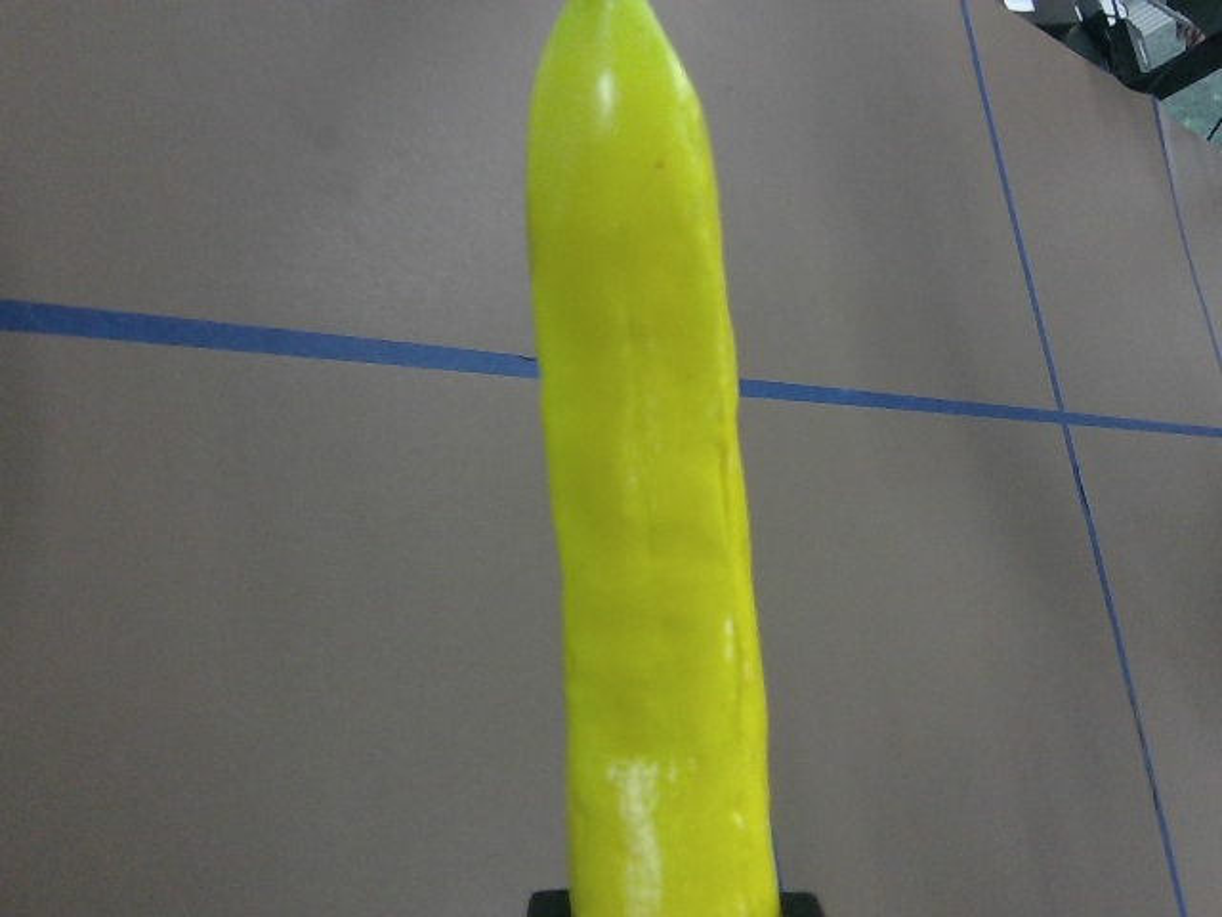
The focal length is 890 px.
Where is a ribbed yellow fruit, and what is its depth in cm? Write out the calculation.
Pixel: (663, 677)
Edge pixels: (549, 466), (738, 454)
Apparent span = √((738 - 549)² + (466 - 454)²) = 189 px
Physical span ≈ 3.2 cm
Distance from the camera = focal length × physical span / apparent span = 890 × 3.2 / 189 = 15.1 cm
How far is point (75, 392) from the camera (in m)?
0.281
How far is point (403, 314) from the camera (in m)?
0.360
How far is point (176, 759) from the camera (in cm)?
27.4
